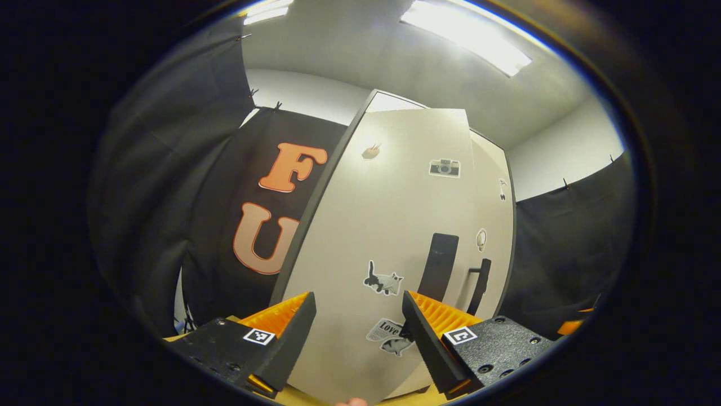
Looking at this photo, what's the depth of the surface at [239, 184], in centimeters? 74.3 cm
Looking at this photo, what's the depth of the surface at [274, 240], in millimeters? 723 mm
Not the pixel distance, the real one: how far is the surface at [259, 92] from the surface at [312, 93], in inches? 17.9 in
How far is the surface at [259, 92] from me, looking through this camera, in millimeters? 1003 mm
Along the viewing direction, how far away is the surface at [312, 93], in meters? 1.182 m
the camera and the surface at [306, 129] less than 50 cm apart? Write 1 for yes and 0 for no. 0
